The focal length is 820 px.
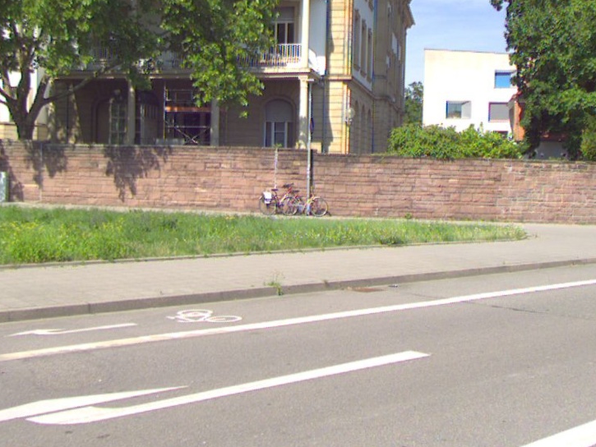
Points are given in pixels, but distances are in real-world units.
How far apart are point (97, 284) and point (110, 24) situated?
19.6 meters

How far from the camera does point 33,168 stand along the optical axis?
3079 cm

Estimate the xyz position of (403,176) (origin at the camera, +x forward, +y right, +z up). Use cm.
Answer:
(2928, 370, 163)

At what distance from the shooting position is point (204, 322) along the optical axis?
9.02 metres

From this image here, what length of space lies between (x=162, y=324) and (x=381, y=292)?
4.14m

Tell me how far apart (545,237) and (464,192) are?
767 cm

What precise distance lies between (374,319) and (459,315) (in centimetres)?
112

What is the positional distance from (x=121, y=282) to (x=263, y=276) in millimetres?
2289

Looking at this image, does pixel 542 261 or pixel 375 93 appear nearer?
pixel 542 261

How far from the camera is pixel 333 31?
41.0m

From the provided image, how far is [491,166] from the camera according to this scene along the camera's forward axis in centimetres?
2977

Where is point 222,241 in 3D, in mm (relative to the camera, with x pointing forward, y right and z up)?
(15957, -1501, -324)

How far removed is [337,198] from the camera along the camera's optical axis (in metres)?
29.2

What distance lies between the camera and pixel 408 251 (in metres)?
16.6

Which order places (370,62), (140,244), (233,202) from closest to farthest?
(140,244) → (233,202) → (370,62)

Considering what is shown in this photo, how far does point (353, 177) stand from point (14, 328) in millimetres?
21538

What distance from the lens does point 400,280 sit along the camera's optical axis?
1345cm

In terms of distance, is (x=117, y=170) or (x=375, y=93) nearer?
(x=117, y=170)

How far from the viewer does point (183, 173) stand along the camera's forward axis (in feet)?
96.9

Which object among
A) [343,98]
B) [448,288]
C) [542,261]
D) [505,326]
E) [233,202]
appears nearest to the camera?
[505,326]

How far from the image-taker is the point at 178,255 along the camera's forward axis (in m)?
13.9

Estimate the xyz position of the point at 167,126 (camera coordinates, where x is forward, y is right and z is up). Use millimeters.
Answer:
(43123, -7007, 4972)

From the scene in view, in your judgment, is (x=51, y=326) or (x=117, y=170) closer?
(x=51, y=326)
